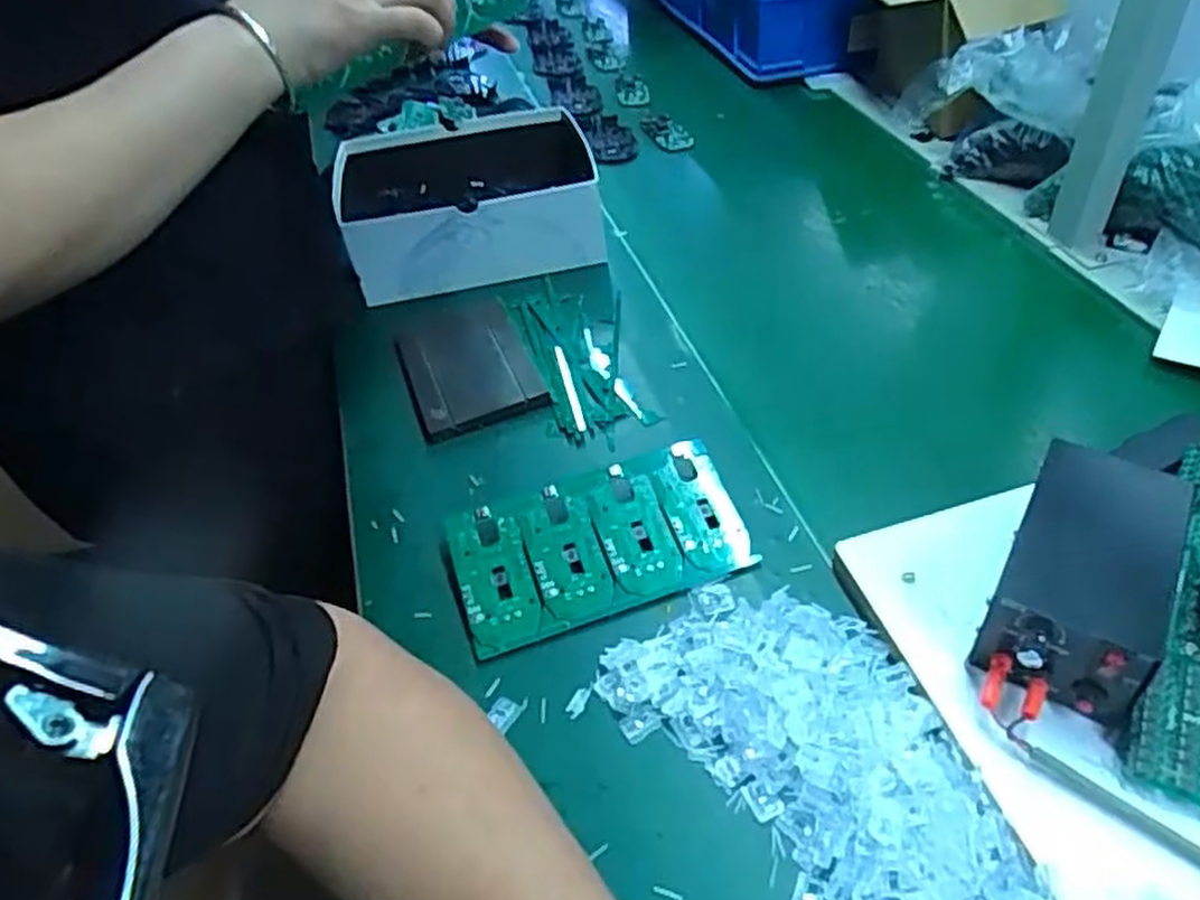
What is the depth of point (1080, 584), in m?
0.431
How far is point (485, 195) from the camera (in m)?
0.759
